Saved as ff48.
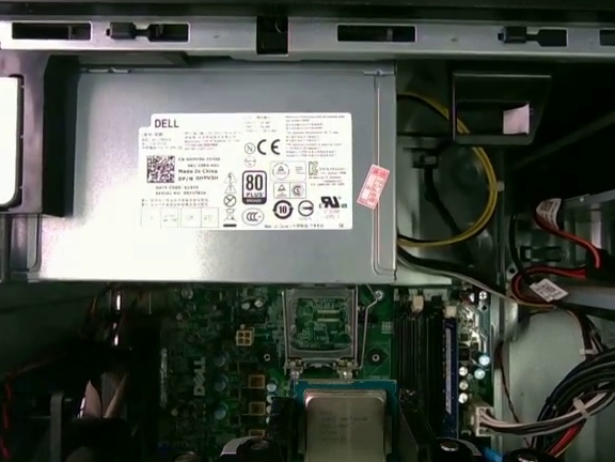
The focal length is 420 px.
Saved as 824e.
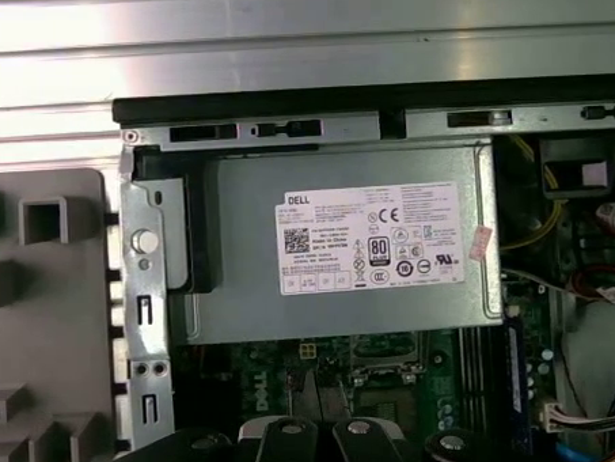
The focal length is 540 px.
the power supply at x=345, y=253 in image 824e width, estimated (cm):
7.8
